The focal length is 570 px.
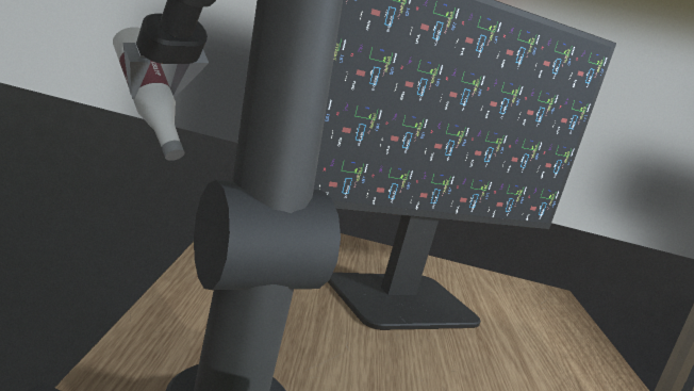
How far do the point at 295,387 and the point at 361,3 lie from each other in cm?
46.9

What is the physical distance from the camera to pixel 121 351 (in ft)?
2.04

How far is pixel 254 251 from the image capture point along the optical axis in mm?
447

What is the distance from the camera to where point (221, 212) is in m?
0.45

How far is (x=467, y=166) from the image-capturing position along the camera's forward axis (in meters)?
0.88

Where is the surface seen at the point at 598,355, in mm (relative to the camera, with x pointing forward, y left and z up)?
(912, -408, -258)

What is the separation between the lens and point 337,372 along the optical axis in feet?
2.24

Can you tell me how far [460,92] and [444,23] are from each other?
10.2cm

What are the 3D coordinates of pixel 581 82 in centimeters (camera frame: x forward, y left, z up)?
(92.3, -38.1, 18.3)

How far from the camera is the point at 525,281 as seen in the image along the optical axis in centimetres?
117.3

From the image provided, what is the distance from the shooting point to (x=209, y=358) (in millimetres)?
501

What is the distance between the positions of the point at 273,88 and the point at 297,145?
0.05 meters

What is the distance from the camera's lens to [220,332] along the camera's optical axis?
49.0 cm

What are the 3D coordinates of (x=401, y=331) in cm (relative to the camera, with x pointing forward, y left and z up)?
(82.5, -8.0, -19.8)

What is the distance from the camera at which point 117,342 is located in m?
0.64
